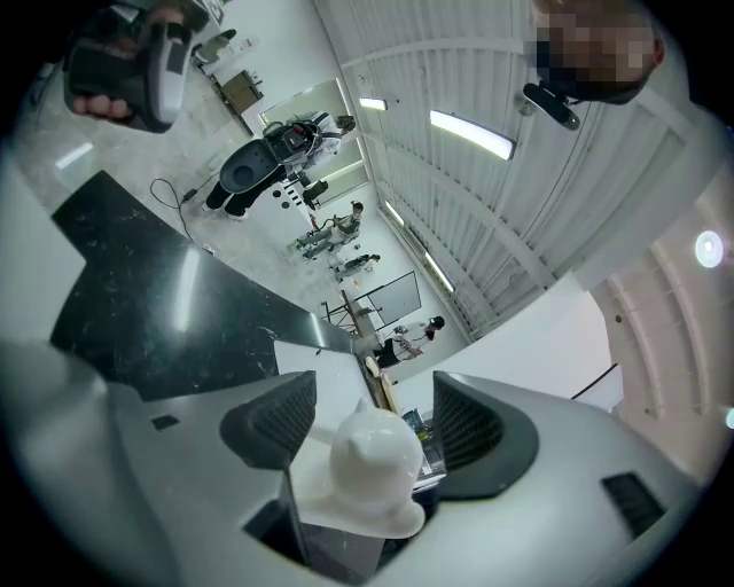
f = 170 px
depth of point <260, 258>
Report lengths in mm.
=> approx. 1894 millimetres
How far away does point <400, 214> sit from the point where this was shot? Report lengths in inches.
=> approx. 185.7 inches
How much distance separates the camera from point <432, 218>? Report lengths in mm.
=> approx. 3855 millimetres
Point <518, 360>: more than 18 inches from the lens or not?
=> yes
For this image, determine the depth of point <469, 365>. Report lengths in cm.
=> approx. 110.5 centimetres
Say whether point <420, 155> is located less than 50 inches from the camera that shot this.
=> no
